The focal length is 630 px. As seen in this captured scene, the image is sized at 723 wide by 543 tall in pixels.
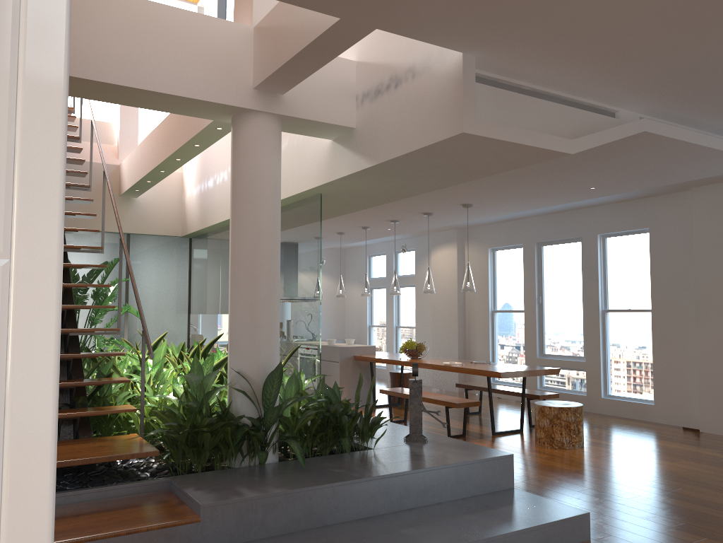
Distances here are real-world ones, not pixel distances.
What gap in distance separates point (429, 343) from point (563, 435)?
17.3 ft

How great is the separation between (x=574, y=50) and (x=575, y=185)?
2.85m

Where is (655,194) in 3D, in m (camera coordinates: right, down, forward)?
(3.51, -0.91, 7.47)

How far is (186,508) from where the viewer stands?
3.17m

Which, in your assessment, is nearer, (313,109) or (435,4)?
(435,4)

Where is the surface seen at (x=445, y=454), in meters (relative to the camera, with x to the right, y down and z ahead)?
(0.55, 1.20, 4.09)

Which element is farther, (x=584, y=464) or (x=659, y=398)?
(x=659, y=398)

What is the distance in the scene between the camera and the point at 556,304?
8886 mm

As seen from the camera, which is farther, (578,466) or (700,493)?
(578,466)

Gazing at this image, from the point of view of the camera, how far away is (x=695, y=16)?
2993 mm

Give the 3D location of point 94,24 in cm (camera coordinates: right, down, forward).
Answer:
(-148, -137, 348)

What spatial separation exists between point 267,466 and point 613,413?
18.6 ft

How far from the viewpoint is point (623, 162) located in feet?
16.9

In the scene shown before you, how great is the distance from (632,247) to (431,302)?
403 cm

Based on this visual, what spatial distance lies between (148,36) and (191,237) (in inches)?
183

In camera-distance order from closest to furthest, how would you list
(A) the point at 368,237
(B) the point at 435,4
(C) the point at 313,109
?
1. (B) the point at 435,4
2. (C) the point at 313,109
3. (A) the point at 368,237

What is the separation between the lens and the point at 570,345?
8.66m

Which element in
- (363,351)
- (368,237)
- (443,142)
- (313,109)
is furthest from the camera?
(368,237)

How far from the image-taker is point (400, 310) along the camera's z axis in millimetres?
12194

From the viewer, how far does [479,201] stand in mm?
6931

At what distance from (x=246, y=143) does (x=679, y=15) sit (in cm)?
249

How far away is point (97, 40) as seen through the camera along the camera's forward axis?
3481 mm

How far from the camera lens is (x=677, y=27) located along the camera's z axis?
3103mm
